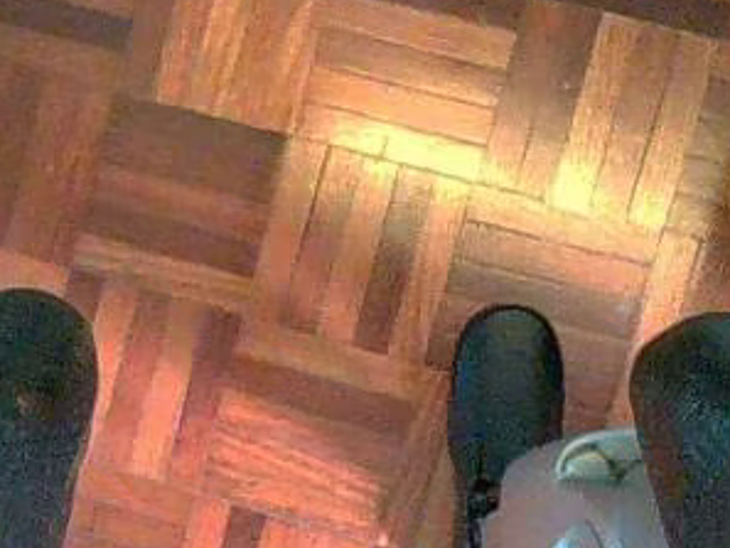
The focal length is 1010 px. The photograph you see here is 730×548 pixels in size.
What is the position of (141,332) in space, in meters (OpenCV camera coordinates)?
(-0.151, 0.040, 0.661)

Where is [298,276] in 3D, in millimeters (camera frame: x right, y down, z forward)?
(-44, 2, 653)

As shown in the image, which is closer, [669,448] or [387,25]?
[669,448]

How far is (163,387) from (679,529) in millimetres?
590

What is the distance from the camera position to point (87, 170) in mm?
657

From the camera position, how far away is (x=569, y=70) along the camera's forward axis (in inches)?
25.10

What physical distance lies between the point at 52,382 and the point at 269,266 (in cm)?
57.0

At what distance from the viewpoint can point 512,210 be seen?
644 mm

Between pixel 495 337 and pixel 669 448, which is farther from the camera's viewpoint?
pixel 495 337

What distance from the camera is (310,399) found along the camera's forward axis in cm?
65.6

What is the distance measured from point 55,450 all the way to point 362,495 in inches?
23.15

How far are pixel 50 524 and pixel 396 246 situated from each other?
0.568 meters

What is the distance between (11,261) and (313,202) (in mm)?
212

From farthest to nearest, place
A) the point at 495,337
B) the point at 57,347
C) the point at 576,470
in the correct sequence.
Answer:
the point at 495,337 > the point at 576,470 > the point at 57,347

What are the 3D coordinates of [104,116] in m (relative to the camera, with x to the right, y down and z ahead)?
(-0.175, -0.105, 0.655)

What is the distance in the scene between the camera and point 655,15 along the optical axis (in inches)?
24.92

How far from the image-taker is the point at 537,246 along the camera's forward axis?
0.644 meters

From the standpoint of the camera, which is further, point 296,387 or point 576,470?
point 296,387

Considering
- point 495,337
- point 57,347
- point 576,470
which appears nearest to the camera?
point 57,347

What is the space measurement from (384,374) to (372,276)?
0.214 ft

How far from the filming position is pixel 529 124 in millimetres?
641

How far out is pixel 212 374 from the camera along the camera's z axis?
0.659 metres

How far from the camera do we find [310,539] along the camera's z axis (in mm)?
660
